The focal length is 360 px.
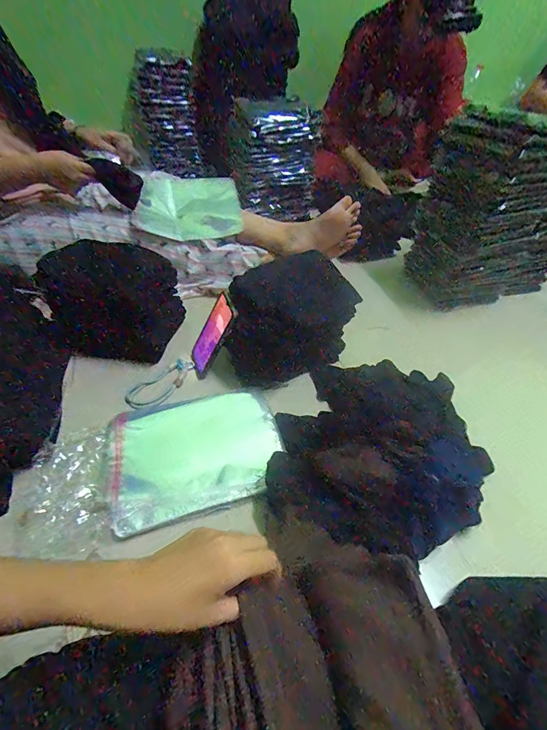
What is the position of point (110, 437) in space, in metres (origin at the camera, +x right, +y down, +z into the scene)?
(-0.273, 0.121, 0.599)

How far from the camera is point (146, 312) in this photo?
0.761 meters

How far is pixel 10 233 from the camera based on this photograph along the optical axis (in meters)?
0.789

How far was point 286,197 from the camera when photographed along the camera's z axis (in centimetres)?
100.7

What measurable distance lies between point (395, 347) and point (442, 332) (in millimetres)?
130

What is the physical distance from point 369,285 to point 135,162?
0.701 metres

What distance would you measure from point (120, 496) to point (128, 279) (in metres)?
0.408

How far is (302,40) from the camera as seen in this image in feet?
2.454

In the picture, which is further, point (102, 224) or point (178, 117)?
point (178, 117)

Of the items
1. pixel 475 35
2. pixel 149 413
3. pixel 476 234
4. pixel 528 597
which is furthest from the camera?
pixel 475 35

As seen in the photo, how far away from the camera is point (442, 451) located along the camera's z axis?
550 mm

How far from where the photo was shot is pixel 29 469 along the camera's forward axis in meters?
0.544

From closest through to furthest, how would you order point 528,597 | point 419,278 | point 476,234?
point 528,597
point 476,234
point 419,278

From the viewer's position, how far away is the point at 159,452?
1.899 feet

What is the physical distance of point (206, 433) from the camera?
0.605m

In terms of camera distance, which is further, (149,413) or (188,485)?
(149,413)

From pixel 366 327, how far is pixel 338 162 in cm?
46.5

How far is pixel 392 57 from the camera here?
2.740ft

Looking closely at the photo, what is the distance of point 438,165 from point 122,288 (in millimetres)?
742

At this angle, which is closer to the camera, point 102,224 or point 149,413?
point 149,413

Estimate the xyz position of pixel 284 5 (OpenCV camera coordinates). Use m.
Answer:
(0.019, -0.650, 0.648)

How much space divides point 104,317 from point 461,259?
2.762 feet

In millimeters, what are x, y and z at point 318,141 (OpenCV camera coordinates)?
(115, -575, 923)
